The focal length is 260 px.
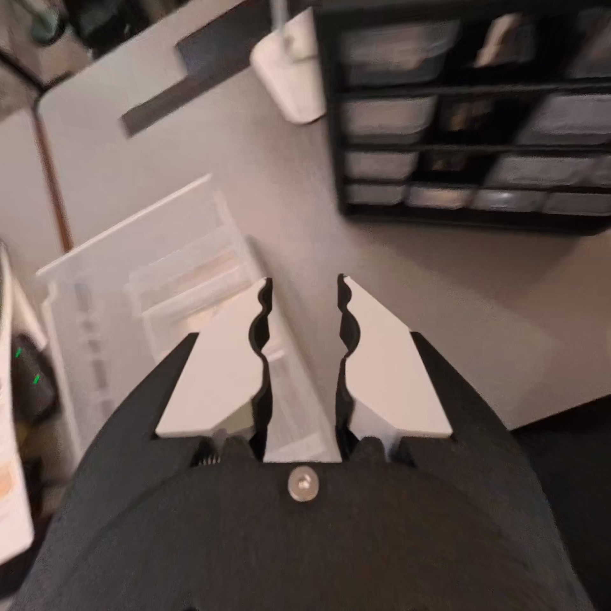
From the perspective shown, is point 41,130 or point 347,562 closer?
point 347,562

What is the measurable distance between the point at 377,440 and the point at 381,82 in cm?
20.1

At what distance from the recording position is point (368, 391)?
0.071 meters

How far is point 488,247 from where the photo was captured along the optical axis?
0.937 feet

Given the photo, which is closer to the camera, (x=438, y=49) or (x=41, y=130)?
(x=438, y=49)

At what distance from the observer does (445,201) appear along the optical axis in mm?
253

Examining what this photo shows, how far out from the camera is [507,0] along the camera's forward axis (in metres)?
0.111

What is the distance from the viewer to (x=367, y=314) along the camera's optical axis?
0.334ft

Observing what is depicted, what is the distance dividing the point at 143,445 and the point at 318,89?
1.456ft

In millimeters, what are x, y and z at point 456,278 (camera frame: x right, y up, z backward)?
(169, 30, -287)

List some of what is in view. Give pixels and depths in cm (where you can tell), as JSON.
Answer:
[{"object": "clear bin", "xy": [66, 297]}, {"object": "black cabinet", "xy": [463, 205], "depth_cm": 25.1}]

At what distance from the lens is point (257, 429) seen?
0.245 feet

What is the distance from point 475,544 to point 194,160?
1.510 ft

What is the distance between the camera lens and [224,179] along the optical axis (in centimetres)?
36.3

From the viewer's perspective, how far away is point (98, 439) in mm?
60

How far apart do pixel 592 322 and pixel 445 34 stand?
0.295 m

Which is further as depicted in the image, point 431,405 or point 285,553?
point 431,405

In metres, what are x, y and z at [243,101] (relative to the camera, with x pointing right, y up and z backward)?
(-0.091, 0.300, -0.377)
